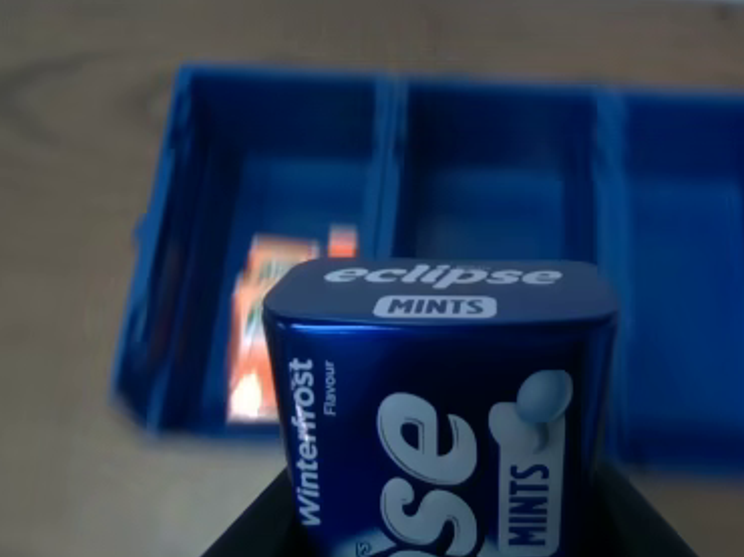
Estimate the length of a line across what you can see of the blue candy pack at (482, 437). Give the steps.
Actual size ≈ 3.2 cm
Edges: (284, 437), (600, 437)
Apparent size = 600 - 284 = 316 px
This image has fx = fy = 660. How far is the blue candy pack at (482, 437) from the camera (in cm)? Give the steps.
Depth = focal length * actual size / apparent size = 660 * 3.2 / 316 = 6.7 cm
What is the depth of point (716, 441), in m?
0.32
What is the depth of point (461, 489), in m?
0.07
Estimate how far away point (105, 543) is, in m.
0.31
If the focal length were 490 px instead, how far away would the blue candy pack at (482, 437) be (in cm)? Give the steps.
Depth = focal length * actual size / apparent size = 490 * 3.2 / 316 = 5.0 cm
